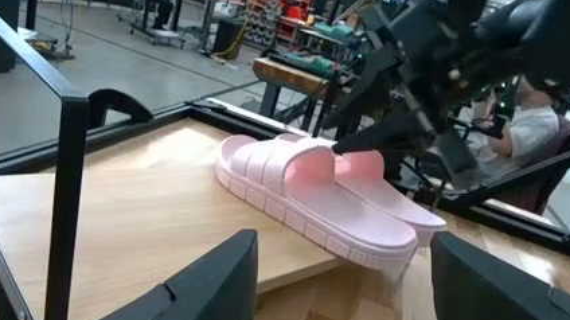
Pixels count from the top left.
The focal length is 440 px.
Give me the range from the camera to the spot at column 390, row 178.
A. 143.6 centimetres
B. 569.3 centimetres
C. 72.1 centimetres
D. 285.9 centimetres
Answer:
C
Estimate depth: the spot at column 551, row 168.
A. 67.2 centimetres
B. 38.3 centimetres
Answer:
A
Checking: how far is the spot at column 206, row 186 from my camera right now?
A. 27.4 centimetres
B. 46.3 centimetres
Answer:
B
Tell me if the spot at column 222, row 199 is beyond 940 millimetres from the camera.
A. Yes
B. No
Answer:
B
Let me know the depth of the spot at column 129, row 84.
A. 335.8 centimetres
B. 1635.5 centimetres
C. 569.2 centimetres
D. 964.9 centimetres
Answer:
A
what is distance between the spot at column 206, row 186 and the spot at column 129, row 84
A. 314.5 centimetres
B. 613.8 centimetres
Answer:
A
